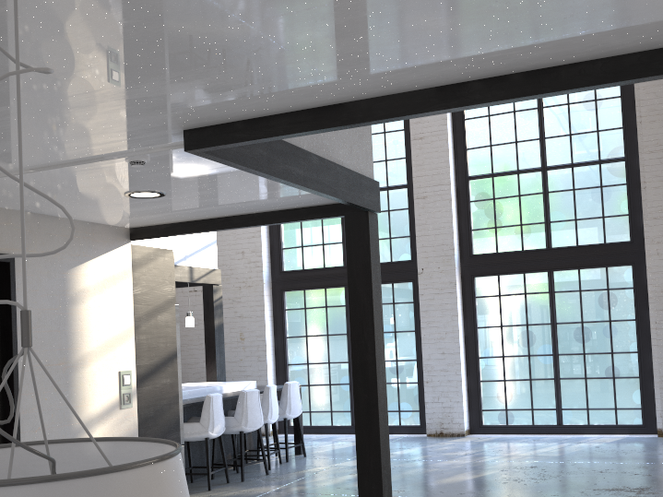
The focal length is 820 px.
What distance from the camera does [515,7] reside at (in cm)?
217

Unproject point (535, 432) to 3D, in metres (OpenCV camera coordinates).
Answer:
(2.77, 2.50, 10.93)

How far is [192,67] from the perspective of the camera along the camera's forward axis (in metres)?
2.51

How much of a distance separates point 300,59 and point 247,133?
0.67 metres

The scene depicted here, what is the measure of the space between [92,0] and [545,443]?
30.1 feet

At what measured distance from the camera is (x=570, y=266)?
35.9ft

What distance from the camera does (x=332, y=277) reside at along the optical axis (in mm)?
12336

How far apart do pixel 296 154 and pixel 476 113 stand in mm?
8117

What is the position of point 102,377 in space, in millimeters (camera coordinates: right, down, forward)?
(-1503, 849, 5354)

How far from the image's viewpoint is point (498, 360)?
11274 mm

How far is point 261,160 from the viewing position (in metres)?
3.69

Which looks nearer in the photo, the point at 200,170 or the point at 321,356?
the point at 200,170

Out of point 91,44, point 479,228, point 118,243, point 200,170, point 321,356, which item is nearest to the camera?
point 91,44

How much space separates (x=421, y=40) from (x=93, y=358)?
3673 millimetres

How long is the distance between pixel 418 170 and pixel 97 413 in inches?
287

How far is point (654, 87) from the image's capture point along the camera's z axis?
34.3ft

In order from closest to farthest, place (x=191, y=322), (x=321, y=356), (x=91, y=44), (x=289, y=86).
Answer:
1. (x=91, y=44)
2. (x=289, y=86)
3. (x=191, y=322)
4. (x=321, y=356)

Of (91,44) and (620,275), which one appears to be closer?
(91,44)

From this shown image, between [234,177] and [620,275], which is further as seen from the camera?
[620,275]

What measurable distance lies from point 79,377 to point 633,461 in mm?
5899

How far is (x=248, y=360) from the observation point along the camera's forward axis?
12.5 meters

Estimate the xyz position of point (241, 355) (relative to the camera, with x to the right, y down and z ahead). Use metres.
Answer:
(-1.40, 1.65, 12.58)

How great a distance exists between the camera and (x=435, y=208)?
37.7 feet
